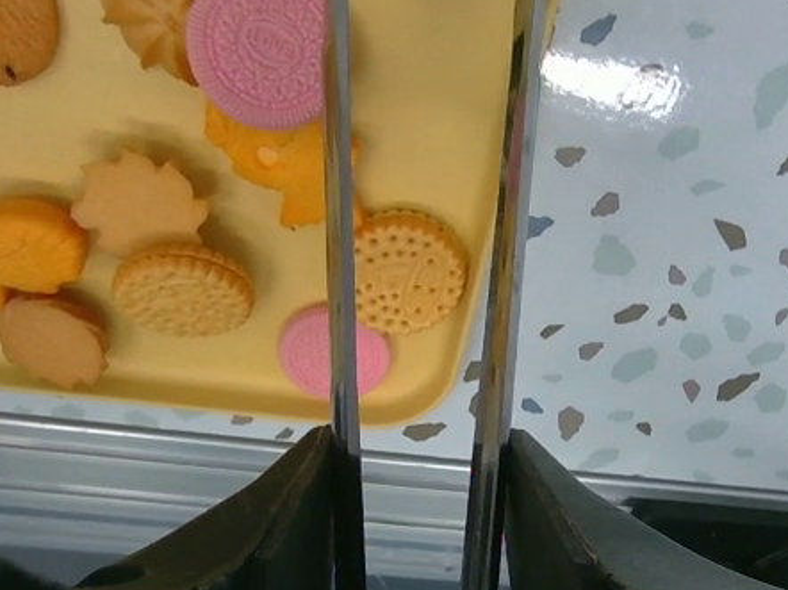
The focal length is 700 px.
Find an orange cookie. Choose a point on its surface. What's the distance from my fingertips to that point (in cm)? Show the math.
Where the fingertips would meet: at (421, 446), depth ≈ 14.9 cm
Orange cookie: at (138, 204), depth ≈ 22.6 cm
Forward = object depth − fingertip depth = 22.6 − 14.9 = 7.7 cm
Right of the fingertips ≈ -9.2 cm
Down from the fingertips ≈ -6.9 cm
Distance = √(forward² + right² + down²) = √(7.7² + (-9.2)² + (-6.9)²) = 13.8 cm
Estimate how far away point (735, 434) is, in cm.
32.8
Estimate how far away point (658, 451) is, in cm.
33.4
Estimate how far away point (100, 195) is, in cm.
22.5
